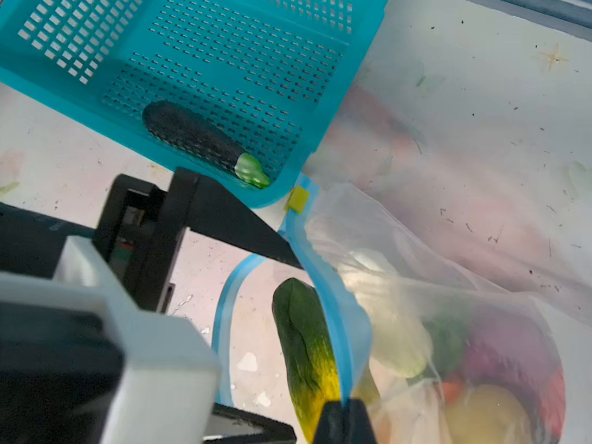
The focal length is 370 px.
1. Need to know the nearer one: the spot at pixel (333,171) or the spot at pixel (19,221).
The spot at pixel (19,221).
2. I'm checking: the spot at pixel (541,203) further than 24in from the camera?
No.
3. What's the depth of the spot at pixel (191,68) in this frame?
18.5in.
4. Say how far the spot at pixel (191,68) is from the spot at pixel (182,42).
1.6in.
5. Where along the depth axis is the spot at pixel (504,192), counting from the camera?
14.2in.
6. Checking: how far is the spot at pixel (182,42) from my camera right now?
19.0in.
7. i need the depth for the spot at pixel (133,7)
19.2in.
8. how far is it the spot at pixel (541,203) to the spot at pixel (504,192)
1.5in.
